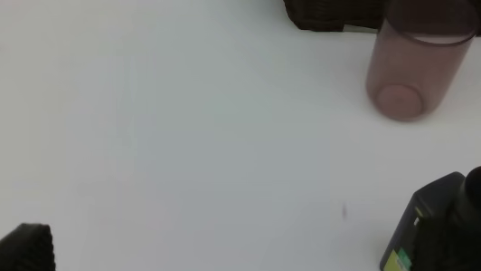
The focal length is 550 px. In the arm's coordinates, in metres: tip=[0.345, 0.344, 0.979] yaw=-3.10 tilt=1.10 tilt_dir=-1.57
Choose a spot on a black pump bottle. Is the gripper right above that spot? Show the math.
Black pump bottle: at (431, 213)
Spot straight below the gripper: below the picture
Gap right in the picture: about 0.120 m
Gap up in the picture: about 0.086 m
Picture right, in the arm's axes = (cos(yaw), sin(yaw)) = (cos(-3.10), sin(-3.10)) = (-0.999, -0.042)
Picture up, in the arm's axes = (-sin(yaw), cos(yaw)) = (0.042, -0.999)
Move = gap right * picture right + gap up * picture up = 0.120 * (-0.999, -0.042) + 0.086 * (0.042, -0.999) = (-0.116, -0.091) m
New position = tip + move = (0.345, 0.344) + (-0.116, -0.091) = (0.229, 0.253) m
Distance to move = sqrt((-0.116)^2 + (-0.091)^2) = 0.147 m
Lined up (within 0.02 m)? 0.147 >= 0.02, so no
